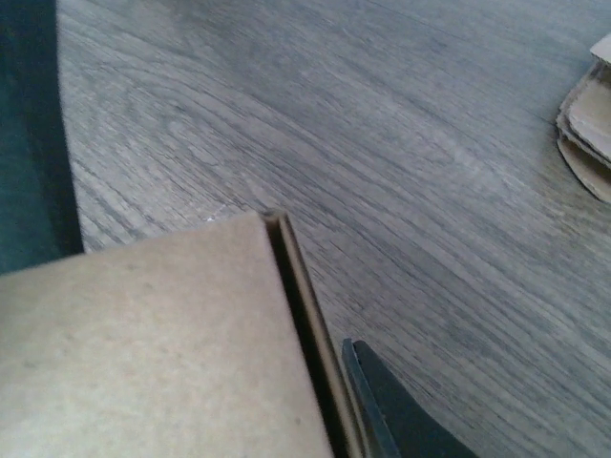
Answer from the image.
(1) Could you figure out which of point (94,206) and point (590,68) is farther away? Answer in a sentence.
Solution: I think point (590,68).
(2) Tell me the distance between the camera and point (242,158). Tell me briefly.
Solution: 21.7cm from the camera.
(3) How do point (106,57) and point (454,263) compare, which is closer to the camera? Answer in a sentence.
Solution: That would be point (454,263).
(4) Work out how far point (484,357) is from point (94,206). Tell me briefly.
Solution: Straight line: 21.0cm.
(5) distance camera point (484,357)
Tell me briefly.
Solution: Somewhere near 16.2cm.
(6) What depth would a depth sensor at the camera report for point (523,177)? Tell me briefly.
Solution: Somewhere near 20.8cm.
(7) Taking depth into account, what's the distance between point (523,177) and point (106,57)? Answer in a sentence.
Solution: That's roughly 28.6cm.
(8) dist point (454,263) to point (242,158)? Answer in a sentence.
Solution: That's roughly 12.9cm.
